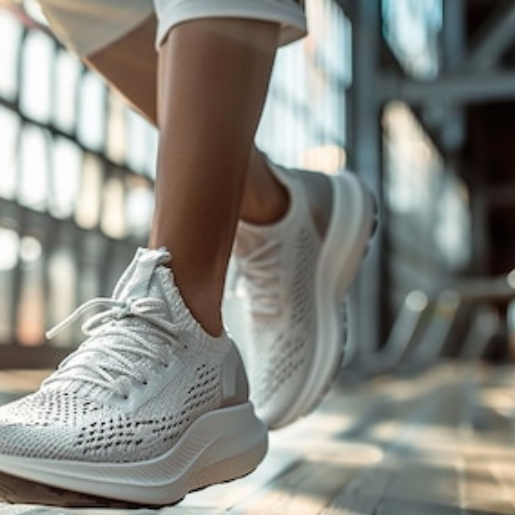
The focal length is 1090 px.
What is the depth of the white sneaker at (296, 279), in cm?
91.7
